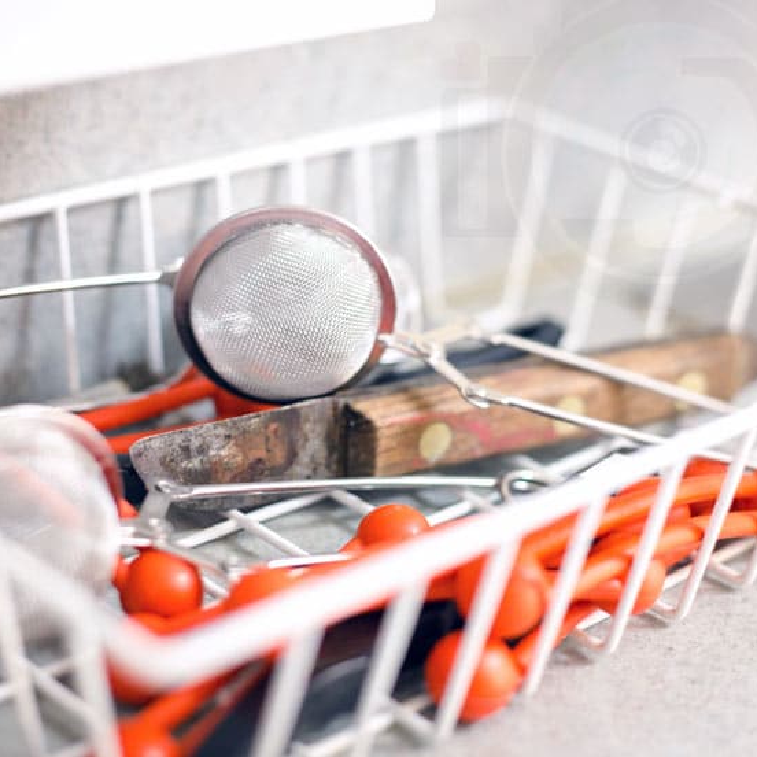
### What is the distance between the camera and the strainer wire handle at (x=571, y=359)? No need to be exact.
Roughly 20 in

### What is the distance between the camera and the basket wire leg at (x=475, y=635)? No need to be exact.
Roughly 16 in

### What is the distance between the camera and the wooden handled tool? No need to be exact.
Roughly 19 in

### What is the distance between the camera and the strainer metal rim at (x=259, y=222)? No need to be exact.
Roughly 18 in

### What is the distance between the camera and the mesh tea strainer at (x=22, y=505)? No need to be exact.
Roughly 16 in

